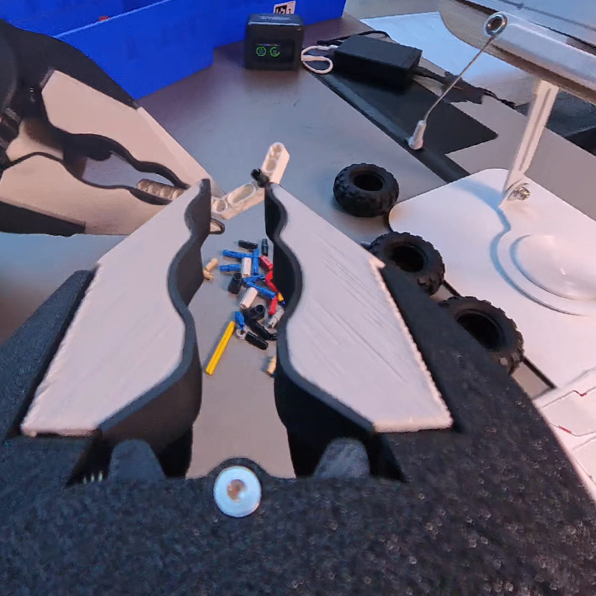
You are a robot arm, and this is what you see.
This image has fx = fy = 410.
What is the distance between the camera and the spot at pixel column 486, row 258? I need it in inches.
Looks like 13.8 in.
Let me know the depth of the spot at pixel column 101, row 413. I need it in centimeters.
Looks like 6.5 cm.
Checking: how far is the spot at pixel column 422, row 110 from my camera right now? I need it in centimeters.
About 48.6 cm.
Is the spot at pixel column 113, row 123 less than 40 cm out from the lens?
yes
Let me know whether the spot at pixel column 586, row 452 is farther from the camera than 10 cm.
yes
